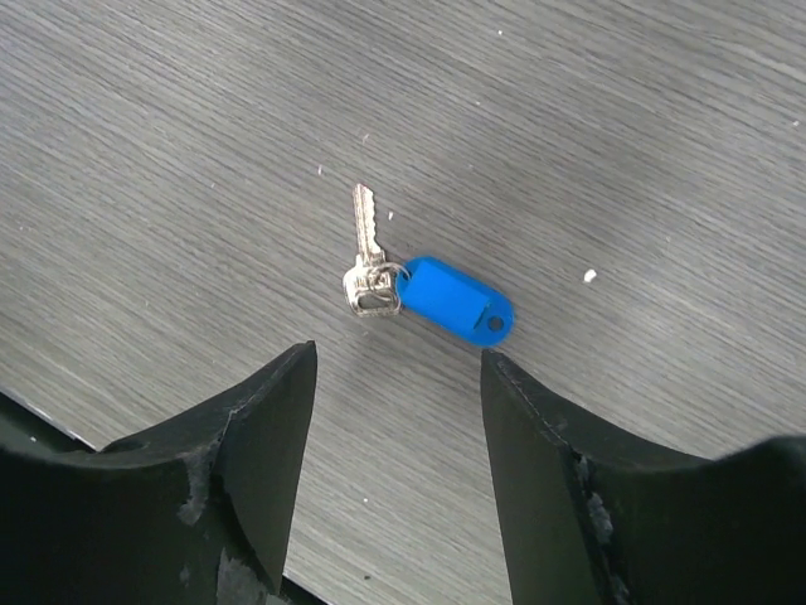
[INFO] the blue key sideways distance from gripper: 1.8 centimetres to the right.
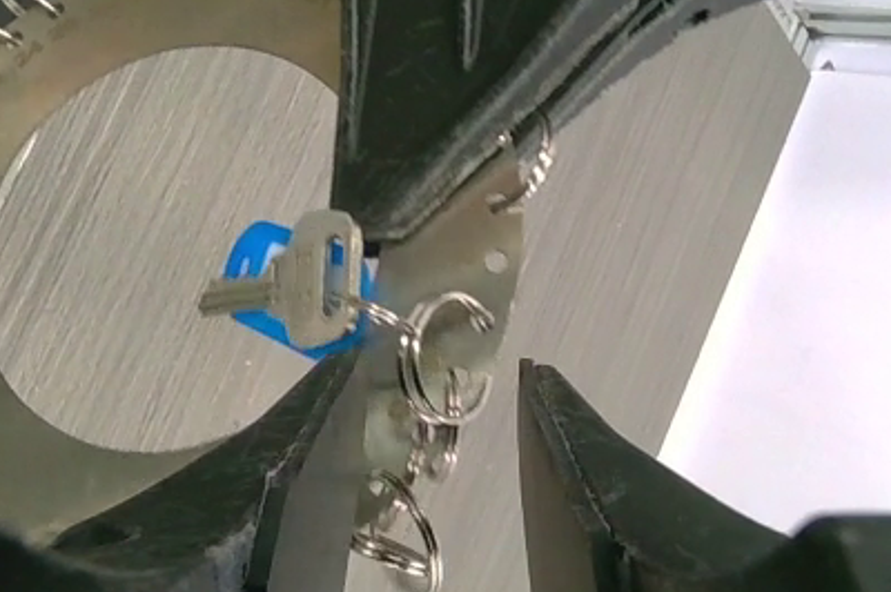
[INFO] the blue key sideways distance from gripper: 3.5 centimetres to the left.
